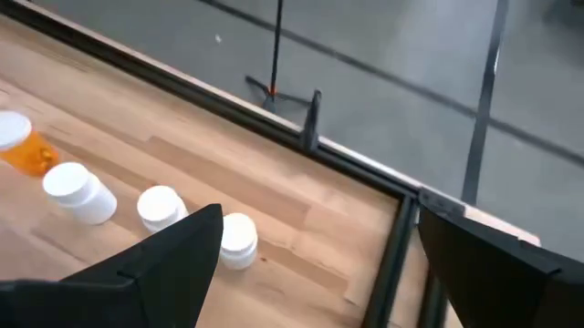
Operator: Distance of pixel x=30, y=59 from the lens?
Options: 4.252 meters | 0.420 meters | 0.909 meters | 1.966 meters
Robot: 0.420 meters
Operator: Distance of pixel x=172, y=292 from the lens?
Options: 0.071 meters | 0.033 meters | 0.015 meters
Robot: 0.071 meters
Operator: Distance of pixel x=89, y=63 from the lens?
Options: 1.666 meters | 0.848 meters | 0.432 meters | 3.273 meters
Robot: 0.432 meters
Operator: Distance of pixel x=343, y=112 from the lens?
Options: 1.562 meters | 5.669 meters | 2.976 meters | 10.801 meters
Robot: 1.562 meters
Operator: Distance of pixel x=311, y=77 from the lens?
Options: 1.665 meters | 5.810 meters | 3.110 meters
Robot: 1.665 meters
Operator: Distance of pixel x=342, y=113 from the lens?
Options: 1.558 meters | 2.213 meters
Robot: 1.558 meters
